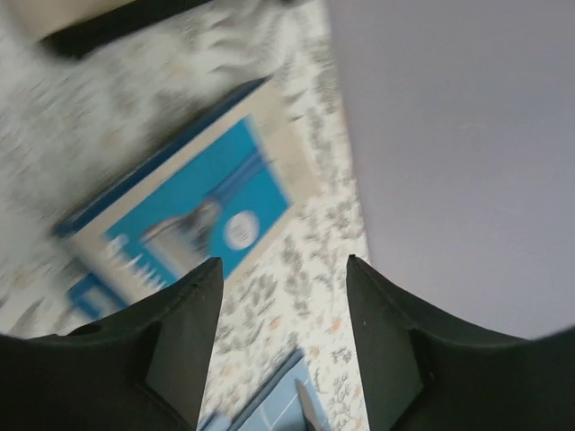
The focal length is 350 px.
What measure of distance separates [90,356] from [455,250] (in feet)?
1.398

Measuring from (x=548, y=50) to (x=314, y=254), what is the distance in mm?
277

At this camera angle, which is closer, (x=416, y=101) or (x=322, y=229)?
(x=416, y=101)

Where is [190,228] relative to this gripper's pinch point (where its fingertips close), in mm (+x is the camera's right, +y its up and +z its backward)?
(-66, 13, -96)

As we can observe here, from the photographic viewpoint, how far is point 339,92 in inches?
15.79

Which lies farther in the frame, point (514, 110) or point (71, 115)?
point (514, 110)

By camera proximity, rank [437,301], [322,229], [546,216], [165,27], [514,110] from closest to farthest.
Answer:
[165,27]
[514,110]
[546,216]
[322,229]
[437,301]

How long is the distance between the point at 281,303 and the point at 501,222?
0.243 meters

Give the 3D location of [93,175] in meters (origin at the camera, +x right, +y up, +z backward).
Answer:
(-0.126, 0.029, -0.228)

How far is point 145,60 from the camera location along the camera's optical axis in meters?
0.243

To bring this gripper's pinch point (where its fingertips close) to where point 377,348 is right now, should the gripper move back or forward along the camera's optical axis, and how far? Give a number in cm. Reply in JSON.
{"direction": "back", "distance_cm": 5.2}

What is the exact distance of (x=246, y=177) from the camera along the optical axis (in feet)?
0.904

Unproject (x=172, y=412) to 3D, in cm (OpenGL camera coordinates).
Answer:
(-2.8, -4.6, -8.4)

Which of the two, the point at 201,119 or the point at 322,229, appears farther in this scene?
the point at 322,229

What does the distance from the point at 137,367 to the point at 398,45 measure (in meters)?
0.369

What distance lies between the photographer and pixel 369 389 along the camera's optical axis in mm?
108

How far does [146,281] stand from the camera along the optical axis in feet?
0.743

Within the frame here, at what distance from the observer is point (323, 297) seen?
0.425 metres

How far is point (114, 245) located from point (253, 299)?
0.538 ft

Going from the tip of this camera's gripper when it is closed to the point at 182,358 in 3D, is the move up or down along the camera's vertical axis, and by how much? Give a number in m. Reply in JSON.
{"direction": "down", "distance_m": 0.017}

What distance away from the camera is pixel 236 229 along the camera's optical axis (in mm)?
274

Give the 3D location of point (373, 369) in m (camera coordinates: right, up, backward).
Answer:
(0.025, -0.044, -0.103)

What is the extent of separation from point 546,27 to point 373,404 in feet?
1.028

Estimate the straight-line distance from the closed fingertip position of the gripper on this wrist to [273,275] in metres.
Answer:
0.214

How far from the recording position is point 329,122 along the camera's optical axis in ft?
1.292

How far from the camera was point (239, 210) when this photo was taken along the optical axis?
0.901 feet

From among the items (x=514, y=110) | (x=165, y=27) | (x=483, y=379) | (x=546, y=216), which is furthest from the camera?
(x=546, y=216)
